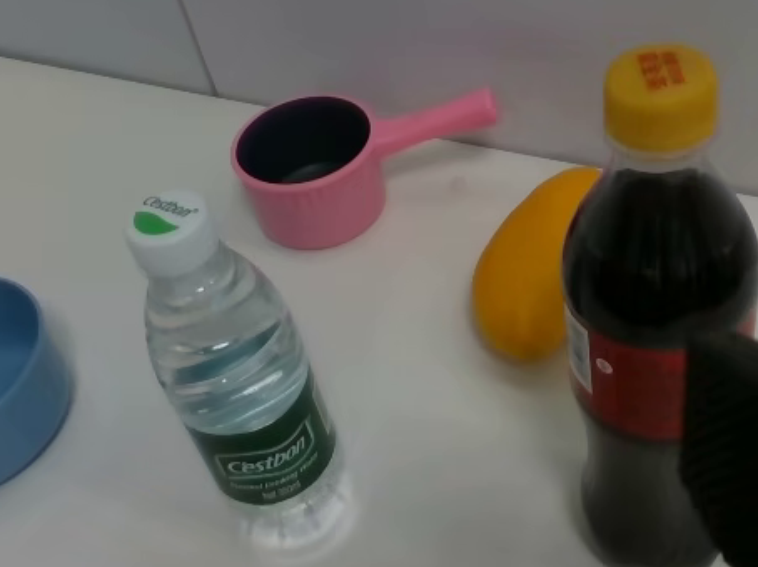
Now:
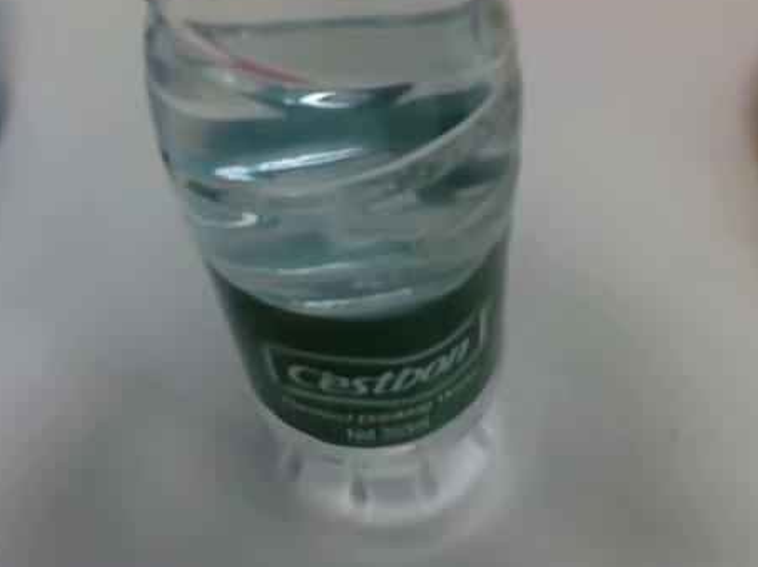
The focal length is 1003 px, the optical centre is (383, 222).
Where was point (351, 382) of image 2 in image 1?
[255, 465]
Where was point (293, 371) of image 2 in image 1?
[230, 466]
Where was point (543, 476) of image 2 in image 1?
[369, 508]
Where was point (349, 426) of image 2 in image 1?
[262, 491]
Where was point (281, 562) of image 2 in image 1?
out of view
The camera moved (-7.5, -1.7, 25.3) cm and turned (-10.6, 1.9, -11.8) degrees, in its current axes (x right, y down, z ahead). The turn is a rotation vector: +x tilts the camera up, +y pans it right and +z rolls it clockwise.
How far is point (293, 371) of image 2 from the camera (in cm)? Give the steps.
Match in image 1: (230, 466)
Lens distortion: small
Without the rotation = (230, 466) rotated by (10.6, -1.9, 11.8) degrees = (173, 239)
Disparity in y = 239 − 371 = -132 px
Pixels from centre = 239 − 222 = 17 px
Depth = (focal length × move down − pixels from centre × move ahead) ÷ disparity = (1003 × (-1.7) − 17 × 25.3) ÷ (-132) = (-1705.1 − 430.1) ÷ (-132) = -2135.2 ÷ (-132) = 16.2 cm
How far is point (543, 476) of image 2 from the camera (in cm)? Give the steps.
Match in image 1: (369, 508)
Lens distortion: small
Without the rotation = (369, 508) rotated by (10.6, -1.9, 11.8) degrees = (299, 305)
Disparity in x = 299 − 543 = -244 px
Pixels from centre = 299 − 383 = -84 px
Depth = (focal length × move right − pixels from centre × move ahead) ÷ disparity = (1003 × (-7.5) − (-84) × 25.3) ÷ (-244) = (-7522.5 − (-2125.2)) ÷ (-244) = -5397.3 ÷ (-244) = 22.1 cm
